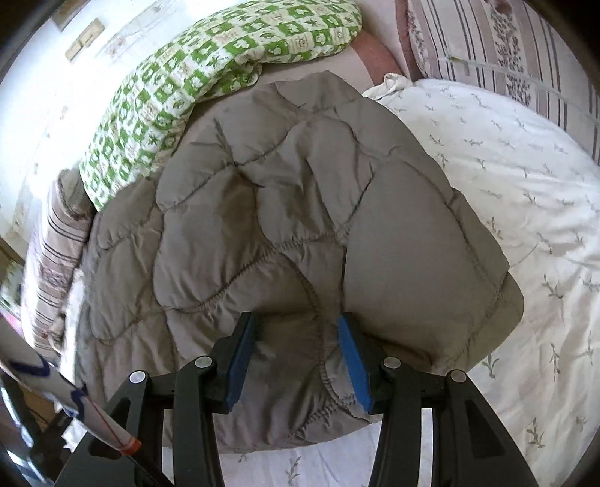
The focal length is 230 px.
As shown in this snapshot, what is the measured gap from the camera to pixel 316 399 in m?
0.095

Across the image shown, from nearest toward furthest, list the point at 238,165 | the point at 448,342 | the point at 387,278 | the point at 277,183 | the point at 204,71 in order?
the point at 448,342 < the point at 387,278 < the point at 277,183 < the point at 238,165 < the point at 204,71

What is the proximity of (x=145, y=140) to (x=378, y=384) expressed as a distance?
47.1cm

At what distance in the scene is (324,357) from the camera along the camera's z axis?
102mm

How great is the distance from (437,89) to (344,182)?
0.401 metres

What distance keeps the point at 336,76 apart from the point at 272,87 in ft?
0.226

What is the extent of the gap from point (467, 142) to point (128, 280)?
38.1 centimetres

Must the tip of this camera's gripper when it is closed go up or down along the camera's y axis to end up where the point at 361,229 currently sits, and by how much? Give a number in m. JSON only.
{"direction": "up", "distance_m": 0.052}

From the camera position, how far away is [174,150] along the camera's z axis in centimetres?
37.7

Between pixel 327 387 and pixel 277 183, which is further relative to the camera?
pixel 277 183

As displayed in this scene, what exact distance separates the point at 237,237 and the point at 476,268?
13.1cm

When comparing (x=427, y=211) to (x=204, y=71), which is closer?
(x=427, y=211)

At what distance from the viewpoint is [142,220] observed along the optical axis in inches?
7.27

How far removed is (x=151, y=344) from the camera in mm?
123

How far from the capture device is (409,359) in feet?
0.279

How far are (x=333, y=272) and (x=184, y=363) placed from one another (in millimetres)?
102

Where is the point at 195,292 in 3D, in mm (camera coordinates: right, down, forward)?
(-60, 20, 128)

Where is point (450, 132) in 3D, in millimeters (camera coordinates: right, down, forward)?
(203, -166, 219)

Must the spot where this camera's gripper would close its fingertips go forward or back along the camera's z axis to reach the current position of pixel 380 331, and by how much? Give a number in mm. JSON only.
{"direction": "back", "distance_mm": 32}

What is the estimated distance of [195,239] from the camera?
0.139 meters

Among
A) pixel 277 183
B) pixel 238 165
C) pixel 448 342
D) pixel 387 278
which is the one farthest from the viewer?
pixel 238 165

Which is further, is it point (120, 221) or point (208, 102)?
point (208, 102)

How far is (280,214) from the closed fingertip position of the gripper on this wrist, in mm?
64

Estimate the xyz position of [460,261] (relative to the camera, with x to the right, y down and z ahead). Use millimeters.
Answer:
(74, 1, 85)

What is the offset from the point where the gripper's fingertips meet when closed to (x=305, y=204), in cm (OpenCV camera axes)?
(0.4, -6.9, 0.7)

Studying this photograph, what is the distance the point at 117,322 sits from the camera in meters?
0.135

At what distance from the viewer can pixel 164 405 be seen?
0.058 metres
